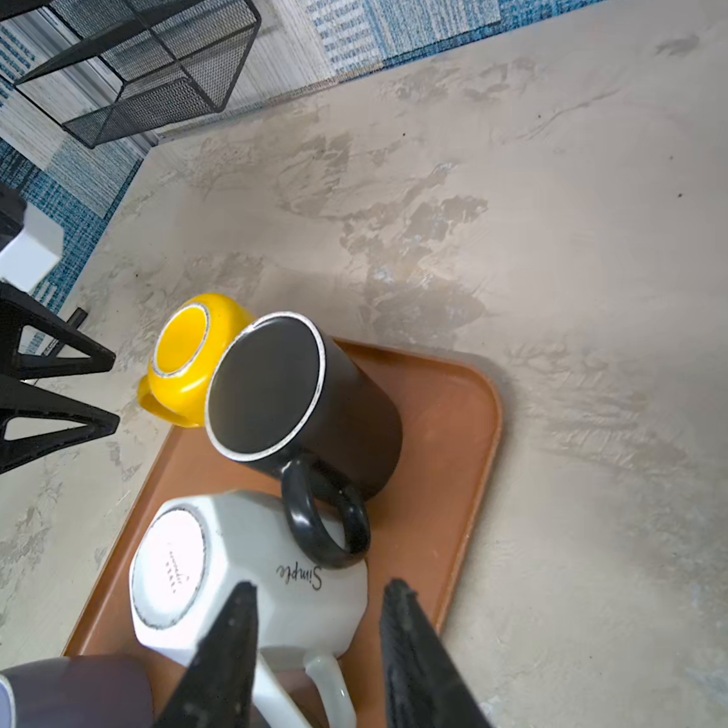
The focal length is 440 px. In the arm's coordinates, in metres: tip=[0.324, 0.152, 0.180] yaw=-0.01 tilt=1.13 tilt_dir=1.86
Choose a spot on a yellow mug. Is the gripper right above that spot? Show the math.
Yellow mug: pixel (209, 321)
Spot straight below the gripper: (492, 639)
Error right in the picture ≈ -0.113 m
Error up in the picture ≈ 0.159 m
Picture right, in the arm's axes = (cos(yaw), sin(yaw)) = (cos(-0.01), sin(-0.01)) = (1.000, -0.010)
Picture up, in the arm's axes = (-sin(yaw), cos(yaw)) = (0.010, 1.000)
Move = error right · picture right + error up · picture up = -0.113 · (1.000, -0.010) + 0.159 · (0.010, 1.000) = (-0.111, 0.160) m
Goal = tip + move = (0.324, 0.152) + (-0.111, 0.160) = (0.213, 0.312) m
Length of the move = √((-0.111)² + 0.160²) = 0.195 m
Lined up (within 0.02 m)? 0.195 ≥ 0.02, so no
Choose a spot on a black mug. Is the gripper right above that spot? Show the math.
Black mug: pixel (303, 417)
Spot straight below the gripper: (492, 639)
Error right in the picture ≈ -0.044 m
Error up in the picture ≈ 0.081 m
Picture right, in the arm's axes = (cos(yaw), sin(yaw)) = (cos(-0.01), sin(-0.01)) = (1.000, -0.010)
Picture up, in the arm's axes = (-sin(yaw), cos(yaw)) = (0.010, 1.000)
Move = error right · picture right + error up · picture up = -0.044 · (1.000, -0.010) + 0.081 · (0.010, 1.000) = (-0.043, 0.081) m
Goal = tip + move = (0.324, 0.152) + (-0.043, 0.081) = (0.281, 0.233) m
Length of the move = √((-0.043)² + 0.081²) = 0.092 m
Lined up (within 0.02 m)? 0.092 ≥ 0.02, so no
